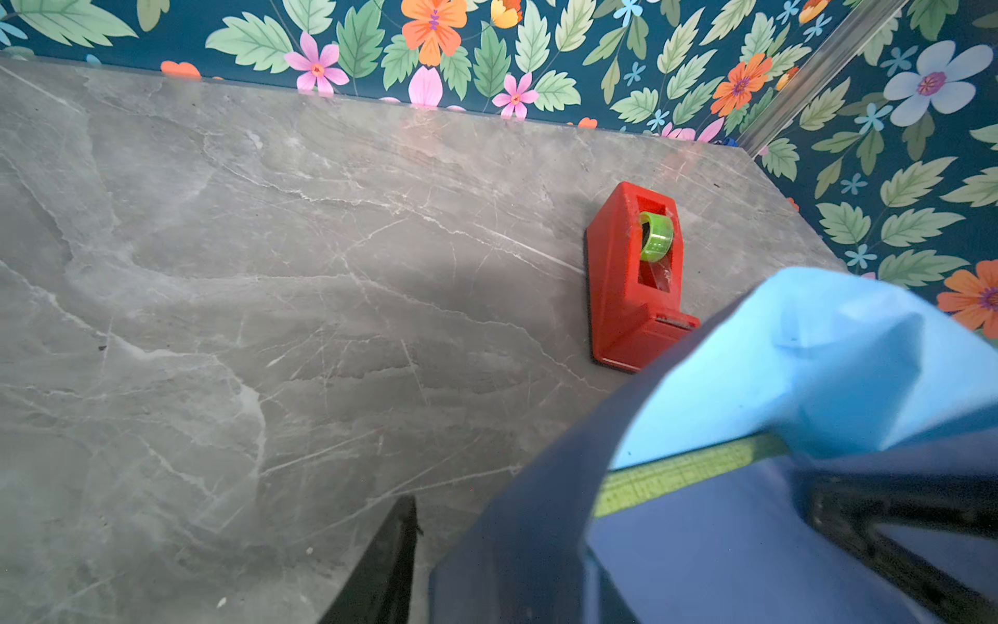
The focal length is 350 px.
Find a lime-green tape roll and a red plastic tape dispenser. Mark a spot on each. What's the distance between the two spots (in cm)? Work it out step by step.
Lime-green tape roll: pixel (656, 238), depth: about 28.8 cm
Red plastic tape dispenser: pixel (621, 302), depth: about 27.7 cm
Difference in the image plane: about 6.0 cm
Depth difference = 28.8 - 27.7 = 1.1 cm
Distance = sqrt(difference in the image plane^2 + depth difference^2) = sqrt(6.0^2 + 1.1^2) = 6.1 cm
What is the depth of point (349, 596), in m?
0.065
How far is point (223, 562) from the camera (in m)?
0.175
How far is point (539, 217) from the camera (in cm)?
37.5
